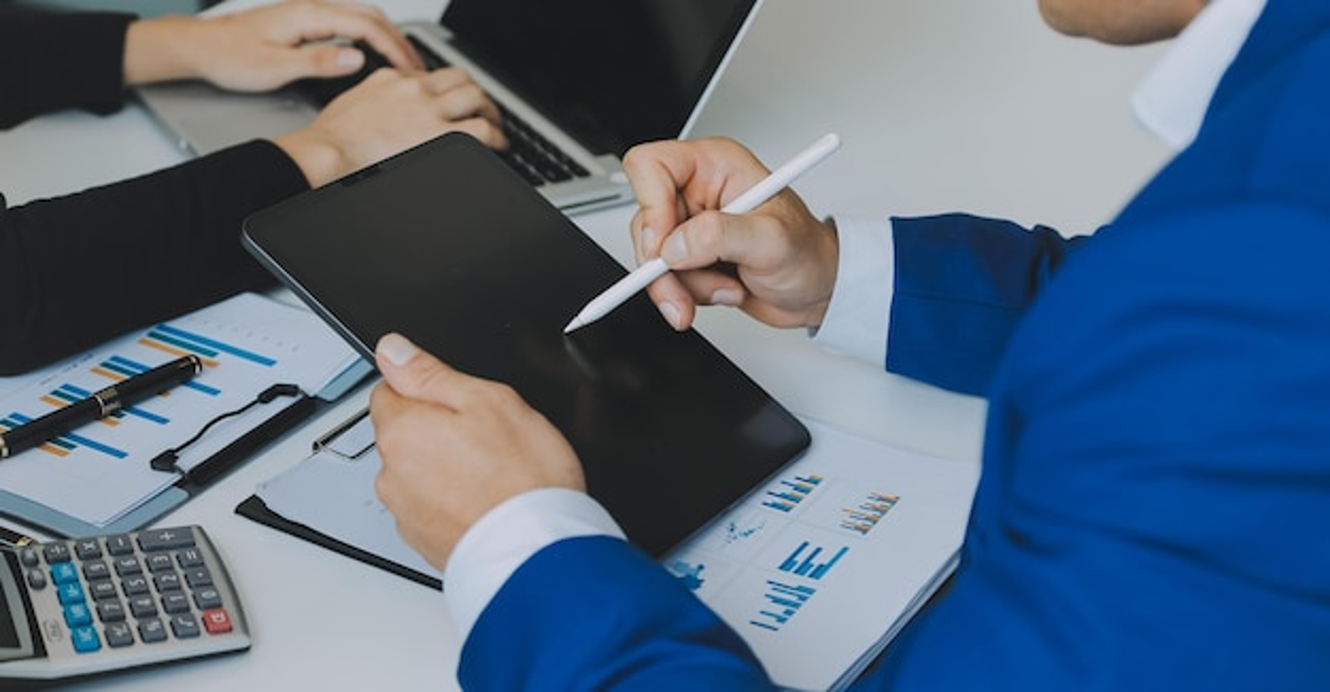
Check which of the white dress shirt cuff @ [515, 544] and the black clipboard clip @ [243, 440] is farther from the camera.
The black clipboard clip.
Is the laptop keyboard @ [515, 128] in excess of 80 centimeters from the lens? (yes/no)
Yes.
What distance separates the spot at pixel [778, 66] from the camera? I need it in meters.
1.649 meters.
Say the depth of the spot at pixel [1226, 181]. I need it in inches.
35.7 inches.
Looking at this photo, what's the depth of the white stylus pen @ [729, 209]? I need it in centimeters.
126.2 centimeters.
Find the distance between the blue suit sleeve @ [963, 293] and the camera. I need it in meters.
1.325 meters.
